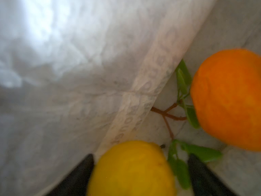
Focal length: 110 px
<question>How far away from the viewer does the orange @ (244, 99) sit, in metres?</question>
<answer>0.056</answer>
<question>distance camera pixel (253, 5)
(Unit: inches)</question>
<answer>3.2</answer>
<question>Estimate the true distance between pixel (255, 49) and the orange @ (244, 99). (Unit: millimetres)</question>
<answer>68</answer>
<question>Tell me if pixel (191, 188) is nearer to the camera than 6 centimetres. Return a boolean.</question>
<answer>False</answer>
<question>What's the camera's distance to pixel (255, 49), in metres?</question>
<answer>0.087</answer>
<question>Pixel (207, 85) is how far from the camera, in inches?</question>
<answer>2.7</answer>
